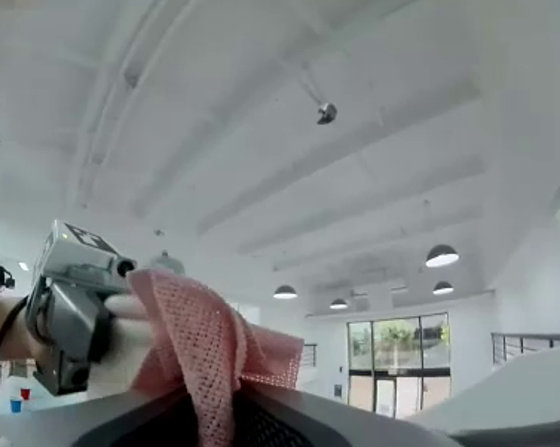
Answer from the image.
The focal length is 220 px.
<question>Given 0.4 ft, is the surface at 284,392 nearer the camera than that? True or false?</question>
<answer>true</answer>
<question>In terms of depth, which comes first from the camera: the surface at 413,181 or the surface at 167,140? Tell me briefly.</question>
<answer>It's the surface at 167,140.</answer>
<question>Is the surface at 43,113 farther from the camera than the surface at 385,134, or is it the other way around? Tell me briefly.</question>
<answer>The surface at 385,134 is the more distant one.</answer>
<question>distance the surface at 167,140 and the surface at 323,140
Tell me briefly.</question>
<answer>I get 6.8 ft.</answer>
<question>Along the viewing direction, how far away is the surface at 412,416? Tell me briefly.</question>
<answer>The surface at 412,416 sits about 15.9 ft away.</answer>
